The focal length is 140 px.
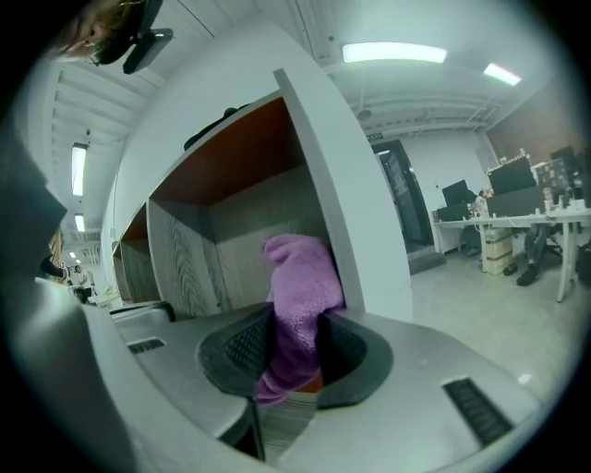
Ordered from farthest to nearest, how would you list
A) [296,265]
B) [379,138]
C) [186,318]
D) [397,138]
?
[397,138]
[379,138]
[186,318]
[296,265]

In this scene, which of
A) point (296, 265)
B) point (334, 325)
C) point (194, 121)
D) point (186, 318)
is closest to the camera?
point (334, 325)

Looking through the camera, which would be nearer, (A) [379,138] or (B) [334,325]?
(B) [334,325]

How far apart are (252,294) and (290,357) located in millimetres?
194

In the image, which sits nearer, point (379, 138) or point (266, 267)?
point (266, 267)

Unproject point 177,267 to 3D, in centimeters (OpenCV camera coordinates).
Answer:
(-19.5, 5.7, 18.5)

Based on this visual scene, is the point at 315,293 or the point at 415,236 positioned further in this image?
the point at 415,236

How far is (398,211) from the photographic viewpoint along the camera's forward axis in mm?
2868

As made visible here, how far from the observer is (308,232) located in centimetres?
22.2

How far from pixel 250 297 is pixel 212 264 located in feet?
0.337

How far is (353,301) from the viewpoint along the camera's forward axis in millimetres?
85

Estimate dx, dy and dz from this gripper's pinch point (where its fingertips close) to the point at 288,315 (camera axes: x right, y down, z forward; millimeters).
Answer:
(2, -1, -26)

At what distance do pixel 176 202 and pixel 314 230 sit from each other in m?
0.256

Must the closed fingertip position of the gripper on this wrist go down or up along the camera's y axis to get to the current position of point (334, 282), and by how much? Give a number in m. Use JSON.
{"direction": "up", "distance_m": 0.020}

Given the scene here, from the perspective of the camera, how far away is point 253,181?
23.5 cm

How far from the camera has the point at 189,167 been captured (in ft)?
0.465

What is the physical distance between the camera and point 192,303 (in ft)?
0.622

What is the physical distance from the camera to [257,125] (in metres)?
0.117

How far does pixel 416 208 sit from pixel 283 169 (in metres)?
3.459

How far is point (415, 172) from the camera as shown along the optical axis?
229.2cm

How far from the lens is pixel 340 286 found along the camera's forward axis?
8.9 centimetres

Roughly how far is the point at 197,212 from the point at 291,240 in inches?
9.90

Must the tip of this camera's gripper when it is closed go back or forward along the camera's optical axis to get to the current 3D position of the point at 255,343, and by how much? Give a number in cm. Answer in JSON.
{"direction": "back", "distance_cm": 4.1}

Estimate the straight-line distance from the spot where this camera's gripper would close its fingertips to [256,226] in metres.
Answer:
0.169

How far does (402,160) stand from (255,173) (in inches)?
141.37

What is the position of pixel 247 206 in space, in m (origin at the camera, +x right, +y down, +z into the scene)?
(-0.091, -0.050, 0.253)

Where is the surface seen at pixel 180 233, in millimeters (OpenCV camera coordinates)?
(-205, 0, 205)
